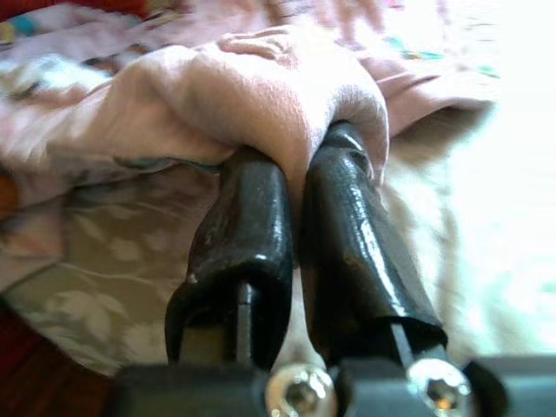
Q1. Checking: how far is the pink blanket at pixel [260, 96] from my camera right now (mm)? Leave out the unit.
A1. 72

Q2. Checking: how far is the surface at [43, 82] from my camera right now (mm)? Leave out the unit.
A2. 378

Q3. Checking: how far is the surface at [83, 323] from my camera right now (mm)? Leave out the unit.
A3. 377

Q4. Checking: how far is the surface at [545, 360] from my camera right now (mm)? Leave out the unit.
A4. 55

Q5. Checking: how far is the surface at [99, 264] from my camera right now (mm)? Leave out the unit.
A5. 375

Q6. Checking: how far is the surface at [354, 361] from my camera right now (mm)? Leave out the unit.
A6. 60

